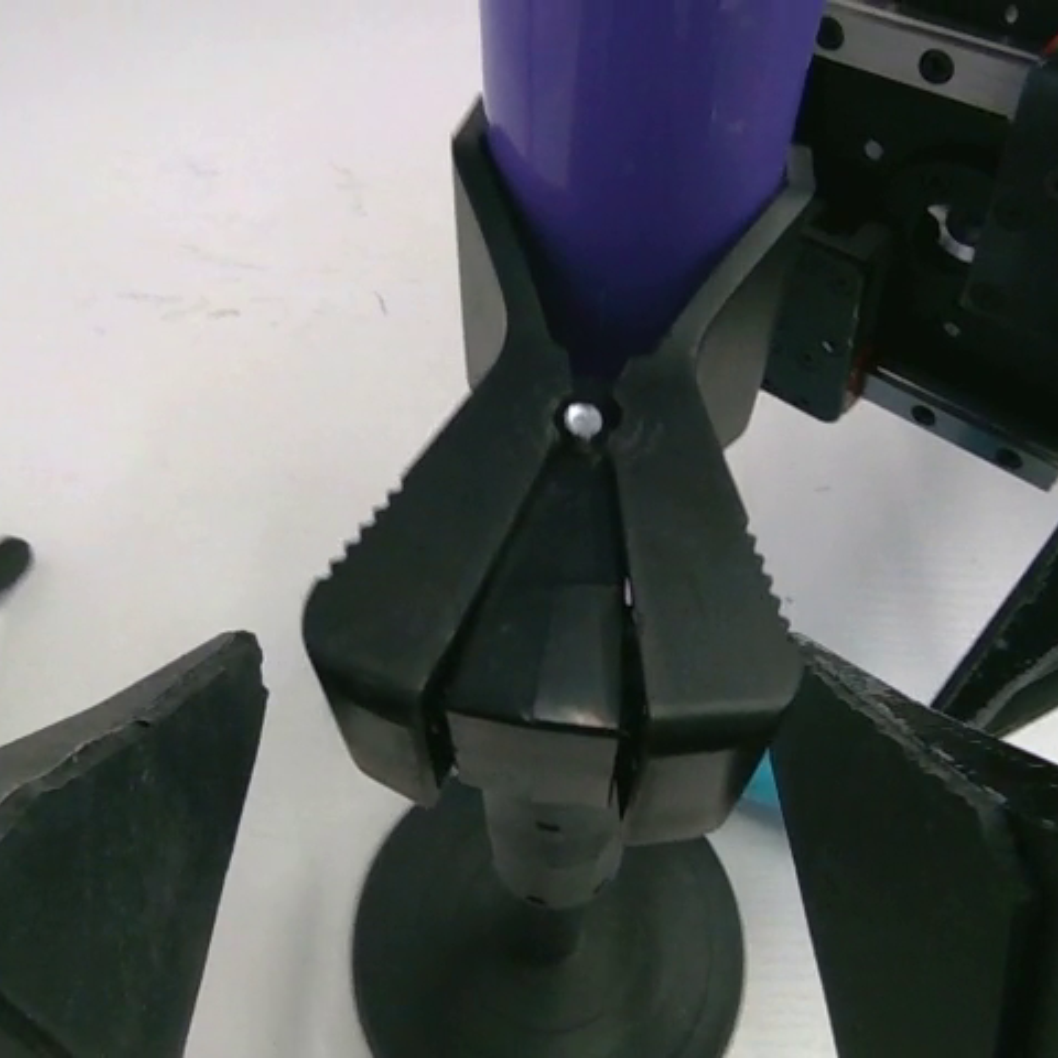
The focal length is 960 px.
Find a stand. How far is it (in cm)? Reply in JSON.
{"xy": [490, 975], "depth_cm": 25.4}
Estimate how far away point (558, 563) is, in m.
0.091
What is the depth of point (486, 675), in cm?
8.6
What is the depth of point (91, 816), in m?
0.090
